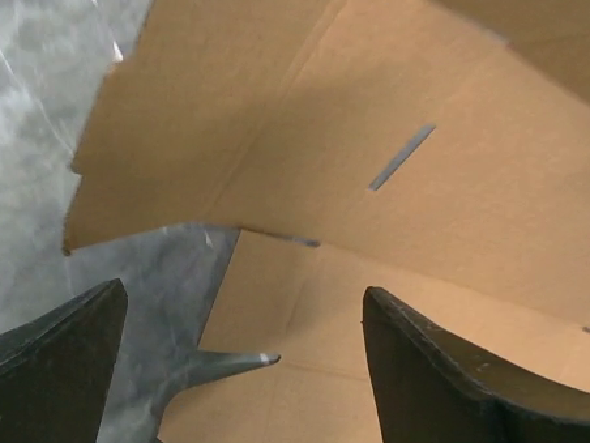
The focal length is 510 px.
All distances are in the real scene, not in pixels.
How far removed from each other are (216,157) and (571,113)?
0.371 ft

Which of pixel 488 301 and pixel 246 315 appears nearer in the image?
pixel 246 315

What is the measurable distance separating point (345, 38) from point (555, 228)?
0.131 metres

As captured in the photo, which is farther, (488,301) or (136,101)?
(488,301)

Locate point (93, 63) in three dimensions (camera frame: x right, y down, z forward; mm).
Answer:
(-69, -54, 172)

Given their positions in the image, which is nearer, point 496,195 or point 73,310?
point 73,310

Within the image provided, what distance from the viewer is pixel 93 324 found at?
0.120m

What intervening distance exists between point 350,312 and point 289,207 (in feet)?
0.198

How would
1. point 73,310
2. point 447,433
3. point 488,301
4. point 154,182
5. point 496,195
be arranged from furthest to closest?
point 488,301
point 496,195
point 154,182
point 73,310
point 447,433

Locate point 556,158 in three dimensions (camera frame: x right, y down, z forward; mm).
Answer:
(90, -22, 182)

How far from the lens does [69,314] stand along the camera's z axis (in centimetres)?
11.1

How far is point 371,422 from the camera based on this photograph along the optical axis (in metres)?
0.225

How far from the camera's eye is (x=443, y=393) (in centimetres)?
8.5

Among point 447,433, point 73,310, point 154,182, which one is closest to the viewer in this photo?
point 447,433

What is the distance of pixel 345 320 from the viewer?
8.51 inches

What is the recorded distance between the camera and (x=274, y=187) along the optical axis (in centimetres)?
17.4

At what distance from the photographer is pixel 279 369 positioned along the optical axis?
0.204 metres

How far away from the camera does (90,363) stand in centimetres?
11.8

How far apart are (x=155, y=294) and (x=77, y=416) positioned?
0.072 metres

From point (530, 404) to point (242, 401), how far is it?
0.472ft

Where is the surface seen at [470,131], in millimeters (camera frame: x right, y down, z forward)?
(56, -29, 168)

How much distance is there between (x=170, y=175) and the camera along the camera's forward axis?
0.501ft

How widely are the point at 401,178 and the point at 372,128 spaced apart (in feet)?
0.090
